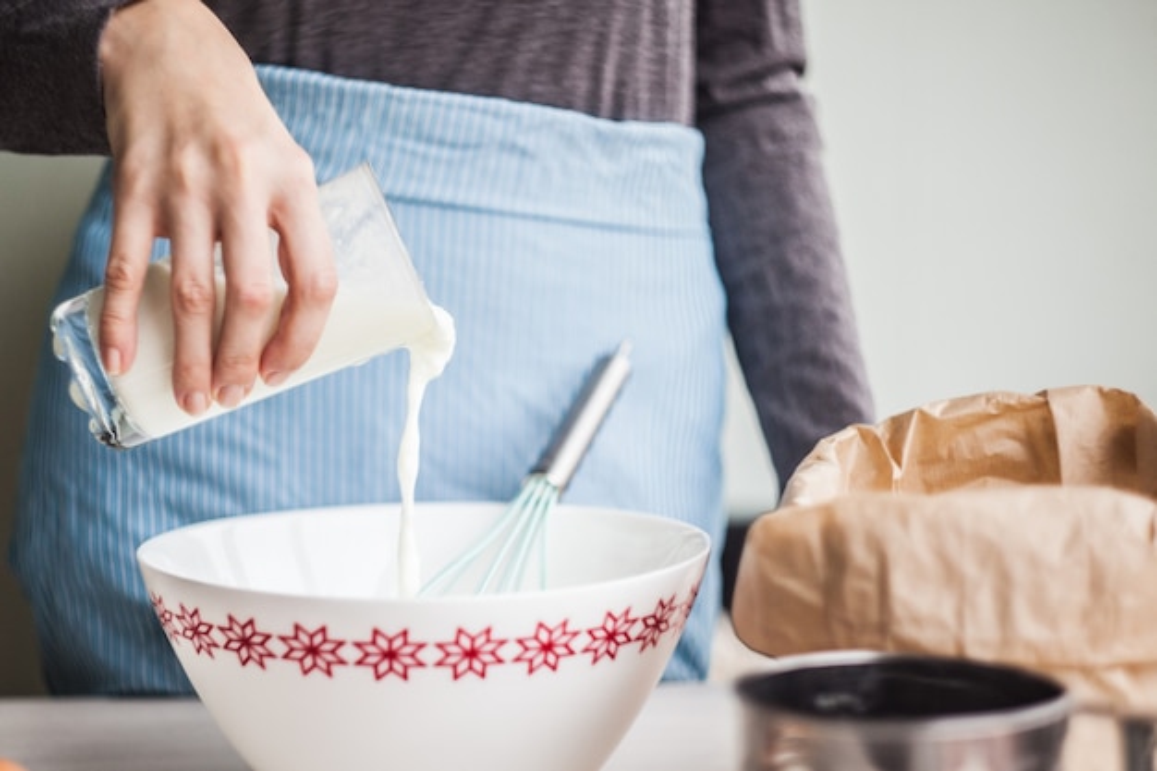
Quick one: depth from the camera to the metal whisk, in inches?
38.5

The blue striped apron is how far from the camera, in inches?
42.5

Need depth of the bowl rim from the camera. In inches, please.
30.4

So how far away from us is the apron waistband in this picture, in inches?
42.7

